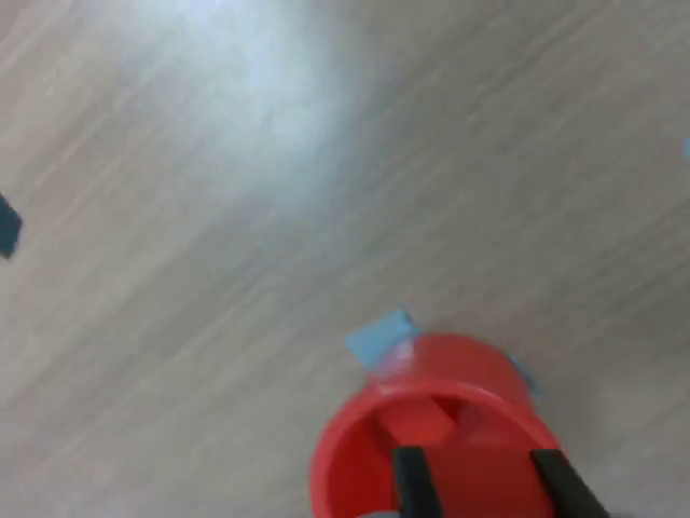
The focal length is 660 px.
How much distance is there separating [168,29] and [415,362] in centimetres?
18.2

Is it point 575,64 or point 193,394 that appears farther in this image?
point 193,394

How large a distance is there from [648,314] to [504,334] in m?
0.060

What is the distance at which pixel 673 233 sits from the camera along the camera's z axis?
275 mm

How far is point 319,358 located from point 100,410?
12.2 centimetres

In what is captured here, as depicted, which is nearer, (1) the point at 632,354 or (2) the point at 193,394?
(1) the point at 632,354

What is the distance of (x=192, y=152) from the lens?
1.004 ft

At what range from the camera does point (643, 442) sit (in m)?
0.296

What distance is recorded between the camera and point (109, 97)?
30.8 cm

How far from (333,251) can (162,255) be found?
0.279 ft

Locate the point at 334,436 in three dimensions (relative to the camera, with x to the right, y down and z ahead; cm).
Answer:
(-0.3, 6.5, 24.3)

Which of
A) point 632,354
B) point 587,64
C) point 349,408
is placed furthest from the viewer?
point 632,354

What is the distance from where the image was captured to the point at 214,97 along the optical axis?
0.299 meters

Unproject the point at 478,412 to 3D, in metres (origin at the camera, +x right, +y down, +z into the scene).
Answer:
(0.059, 0.067, 0.290)

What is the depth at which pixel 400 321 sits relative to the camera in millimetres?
305

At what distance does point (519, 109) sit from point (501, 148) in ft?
0.056

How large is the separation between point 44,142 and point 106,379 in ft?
0.398

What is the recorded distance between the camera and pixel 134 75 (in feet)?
0.995

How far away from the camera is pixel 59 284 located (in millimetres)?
334

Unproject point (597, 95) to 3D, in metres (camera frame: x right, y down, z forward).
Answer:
(0.102, -0.067, 0.269)

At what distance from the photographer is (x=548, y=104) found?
273 millimetres

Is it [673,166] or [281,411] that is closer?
[673,166]

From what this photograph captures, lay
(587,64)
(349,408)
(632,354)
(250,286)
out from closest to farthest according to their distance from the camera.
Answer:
(349,408), (587,64), (632,354), (250,286)
